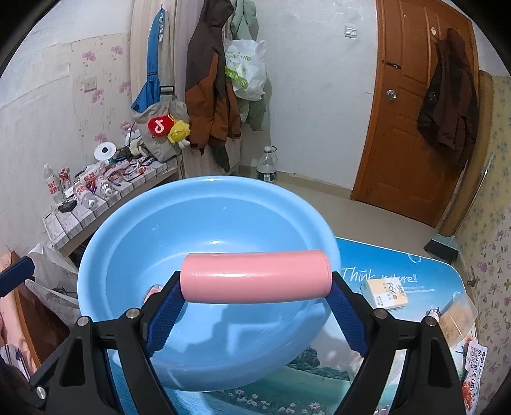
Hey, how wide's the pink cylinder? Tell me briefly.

Close to 29 mm.

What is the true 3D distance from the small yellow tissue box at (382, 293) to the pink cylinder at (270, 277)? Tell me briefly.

196 mm or so.

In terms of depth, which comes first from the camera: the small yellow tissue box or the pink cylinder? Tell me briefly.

Going with the pink cylinder.

